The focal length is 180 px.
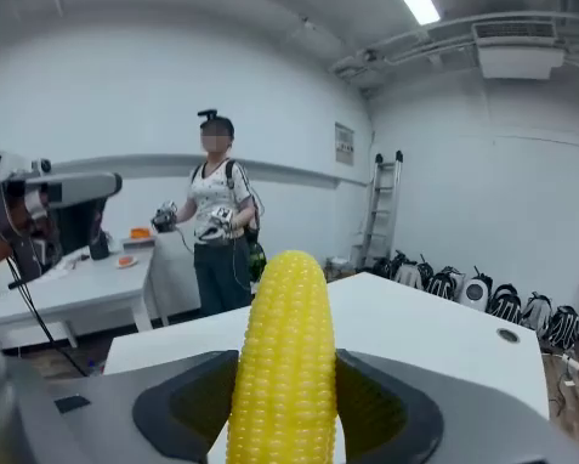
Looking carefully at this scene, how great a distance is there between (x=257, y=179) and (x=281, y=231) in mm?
619

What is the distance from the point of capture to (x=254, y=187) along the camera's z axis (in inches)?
71.74

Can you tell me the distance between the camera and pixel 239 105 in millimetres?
1540

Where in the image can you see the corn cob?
(281,411)

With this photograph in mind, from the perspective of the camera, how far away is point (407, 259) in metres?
2.43

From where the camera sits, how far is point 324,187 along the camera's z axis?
7.842 ft

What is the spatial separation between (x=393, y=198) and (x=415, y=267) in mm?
1094

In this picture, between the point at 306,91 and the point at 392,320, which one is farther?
the point at 306,91

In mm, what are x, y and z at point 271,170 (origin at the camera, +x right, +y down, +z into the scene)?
(-188, -649, 1916)

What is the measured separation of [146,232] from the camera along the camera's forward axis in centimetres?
120.2

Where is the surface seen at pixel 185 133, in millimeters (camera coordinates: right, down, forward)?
(-826, -822, 1305)

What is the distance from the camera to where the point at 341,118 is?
2366 millimetres

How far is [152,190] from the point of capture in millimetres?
1271

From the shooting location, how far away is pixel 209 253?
105.1cm

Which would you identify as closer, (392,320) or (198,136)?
(392,320)

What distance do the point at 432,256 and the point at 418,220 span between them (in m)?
0.55

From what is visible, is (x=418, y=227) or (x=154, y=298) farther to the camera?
(x=418, y=227)

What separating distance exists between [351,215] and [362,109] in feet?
5.68
